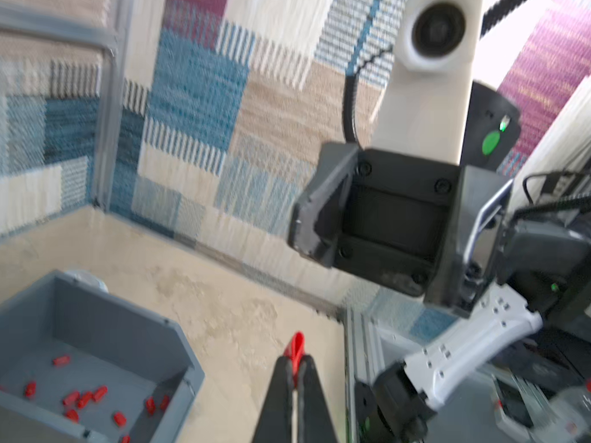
How far does the camera sit from the point at (150, 296)? Answer: ~57.6 cm
Is the distance from the camera to the point at (1, 441) greater than the distance to the point at (112, 46)? Answer: No
How far from the camera would you say the point at (503, 119) is? Answer: ~20.9 cm
